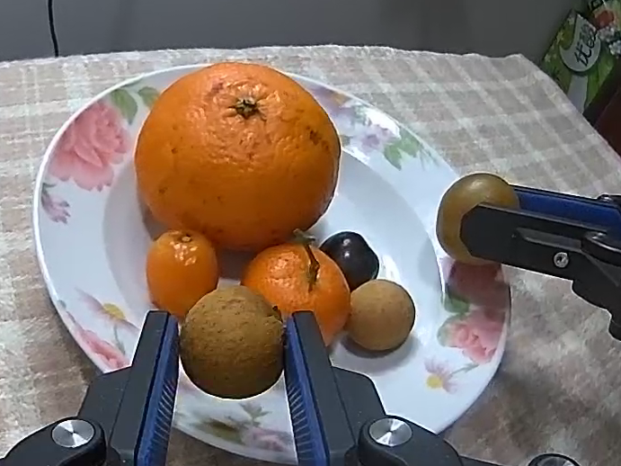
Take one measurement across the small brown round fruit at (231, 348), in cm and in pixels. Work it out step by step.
Physical span ≈ 2.6 cm
Endpoints: (231, 286), (231, 398)
Span in pixels = 398 - 286 = 112 px
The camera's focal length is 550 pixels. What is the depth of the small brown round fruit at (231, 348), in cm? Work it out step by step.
Depth = focal length · physical span / span in pixels = 550 · 2.6 / 112 = 12.8 cm
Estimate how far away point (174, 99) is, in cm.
18.6
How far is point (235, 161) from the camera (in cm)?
17.1
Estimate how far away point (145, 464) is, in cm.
7.6
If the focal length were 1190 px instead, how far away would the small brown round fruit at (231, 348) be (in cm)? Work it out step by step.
Depth = focal length · physical span / span in pixels = 1190 · 2.6 / 112 = 27.6 cm
